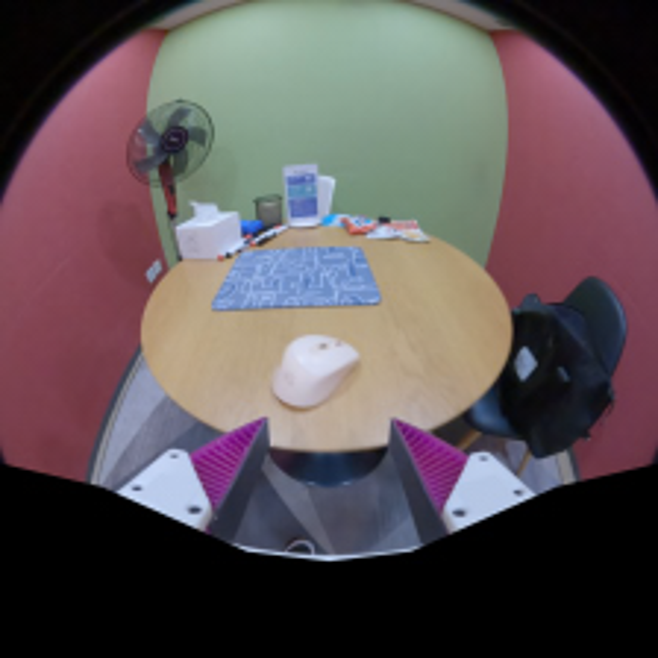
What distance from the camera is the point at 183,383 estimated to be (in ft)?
0.968

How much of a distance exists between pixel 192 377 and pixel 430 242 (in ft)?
2.246

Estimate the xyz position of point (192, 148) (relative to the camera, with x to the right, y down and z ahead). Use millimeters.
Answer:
(-644, -844, 842)

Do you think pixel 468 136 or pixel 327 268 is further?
pixel 468 136

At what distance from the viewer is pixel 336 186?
1.362m

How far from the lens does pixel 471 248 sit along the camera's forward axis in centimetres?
161.8

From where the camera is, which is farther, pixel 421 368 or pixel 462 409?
pixel 421 368

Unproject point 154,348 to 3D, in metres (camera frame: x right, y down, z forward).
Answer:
(-0.283, 0.032, 0.344)

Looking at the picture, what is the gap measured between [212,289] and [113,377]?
1.163 meters

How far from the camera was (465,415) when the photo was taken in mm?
587

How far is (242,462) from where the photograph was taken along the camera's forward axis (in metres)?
0.098

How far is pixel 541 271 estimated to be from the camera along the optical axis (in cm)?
108.6

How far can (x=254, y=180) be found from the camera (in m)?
1.301

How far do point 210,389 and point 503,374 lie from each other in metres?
0.703

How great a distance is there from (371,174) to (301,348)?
1406 mm

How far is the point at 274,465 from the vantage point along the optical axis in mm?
896

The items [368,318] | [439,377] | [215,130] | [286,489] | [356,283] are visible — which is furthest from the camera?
[215,130]

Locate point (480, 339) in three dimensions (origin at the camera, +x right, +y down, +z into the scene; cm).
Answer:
(24.3, 1.8, 36.4)

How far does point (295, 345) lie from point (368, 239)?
482 mm

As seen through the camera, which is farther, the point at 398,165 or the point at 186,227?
the point at 398,165

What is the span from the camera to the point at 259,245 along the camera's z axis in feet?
2.103

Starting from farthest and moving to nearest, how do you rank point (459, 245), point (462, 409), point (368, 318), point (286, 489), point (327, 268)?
point (459, 245) > point (286, 489) > point (327, 268) > point (368, 318) > point (462, 409)

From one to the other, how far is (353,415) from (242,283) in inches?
13.48
